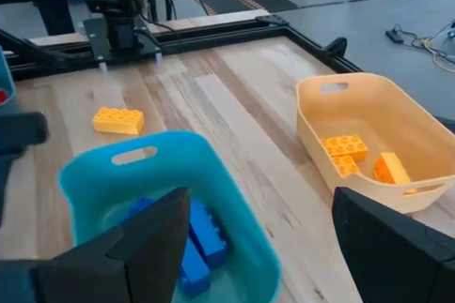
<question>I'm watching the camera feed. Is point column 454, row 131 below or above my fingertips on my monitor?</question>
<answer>above</answer>
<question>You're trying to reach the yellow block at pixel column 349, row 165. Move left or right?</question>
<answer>right</answer>
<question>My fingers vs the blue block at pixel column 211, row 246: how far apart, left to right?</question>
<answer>31 millimetres left</answer>
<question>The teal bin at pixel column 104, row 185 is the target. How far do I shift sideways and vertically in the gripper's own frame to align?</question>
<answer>148 millimetres left, then 93 millimetres down</answer>
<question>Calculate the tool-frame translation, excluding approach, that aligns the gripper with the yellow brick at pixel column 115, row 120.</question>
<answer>180 millimetres left, then 57 millimetres down</answer>
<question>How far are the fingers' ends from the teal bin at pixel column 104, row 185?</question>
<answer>approx. 258 millimetres</answer>
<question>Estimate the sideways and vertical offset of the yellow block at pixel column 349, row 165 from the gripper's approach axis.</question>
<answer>133 millimetres right, then 97 millimetres down</answer>
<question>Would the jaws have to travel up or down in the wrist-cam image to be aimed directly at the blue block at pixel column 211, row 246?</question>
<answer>down</answer>
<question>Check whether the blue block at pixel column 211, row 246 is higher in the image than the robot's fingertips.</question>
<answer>no</answer>
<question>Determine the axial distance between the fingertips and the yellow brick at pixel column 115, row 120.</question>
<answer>approx. 320 millimetres</answer>
